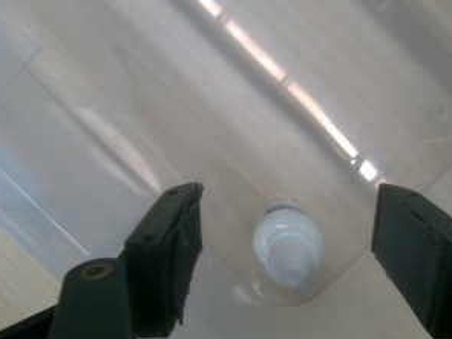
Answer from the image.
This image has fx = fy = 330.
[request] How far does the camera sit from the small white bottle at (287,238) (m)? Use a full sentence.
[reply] The depth of the small white bottle at (287,238) is 0.129 m.
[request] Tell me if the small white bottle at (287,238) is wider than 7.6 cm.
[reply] no
